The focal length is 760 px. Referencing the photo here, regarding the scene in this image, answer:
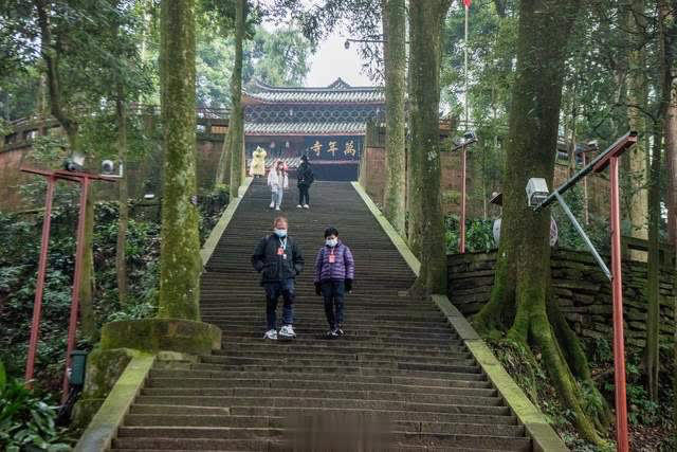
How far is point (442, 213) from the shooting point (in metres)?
11.2

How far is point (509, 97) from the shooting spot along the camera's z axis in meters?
19.7

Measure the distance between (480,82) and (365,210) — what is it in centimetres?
418

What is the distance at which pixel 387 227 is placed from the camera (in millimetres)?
16531

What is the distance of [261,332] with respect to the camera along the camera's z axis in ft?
29.6

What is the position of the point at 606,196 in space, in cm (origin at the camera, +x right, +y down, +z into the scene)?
(783, -87, 2222)

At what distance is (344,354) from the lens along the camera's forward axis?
328 inches

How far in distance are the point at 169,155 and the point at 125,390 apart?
2818 mm

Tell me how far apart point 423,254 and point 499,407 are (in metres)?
4.30

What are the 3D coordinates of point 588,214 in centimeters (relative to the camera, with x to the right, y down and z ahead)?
(643, -30, 1956)

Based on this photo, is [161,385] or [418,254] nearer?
[161,385]

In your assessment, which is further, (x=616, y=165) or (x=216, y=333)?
(x=216, y=333)

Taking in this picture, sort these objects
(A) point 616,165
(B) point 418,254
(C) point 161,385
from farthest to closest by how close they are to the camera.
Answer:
(B) point 418,254 > (C) point 161,385 > (A) point 616,165

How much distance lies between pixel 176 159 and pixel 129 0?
15.9ft

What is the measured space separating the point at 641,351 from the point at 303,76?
36.3 meters

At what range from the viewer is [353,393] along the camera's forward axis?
7121 millimetres

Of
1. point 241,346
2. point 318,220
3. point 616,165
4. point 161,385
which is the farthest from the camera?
point 318,220

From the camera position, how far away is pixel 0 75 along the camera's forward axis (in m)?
10.7

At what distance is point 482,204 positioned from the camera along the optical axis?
2114 centimetres

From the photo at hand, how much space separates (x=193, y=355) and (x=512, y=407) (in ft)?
10.5

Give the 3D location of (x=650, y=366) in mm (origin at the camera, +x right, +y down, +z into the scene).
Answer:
(4034, 1822, 9852)

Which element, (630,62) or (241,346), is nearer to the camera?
(241,346)

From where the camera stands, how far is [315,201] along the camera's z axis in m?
20.0
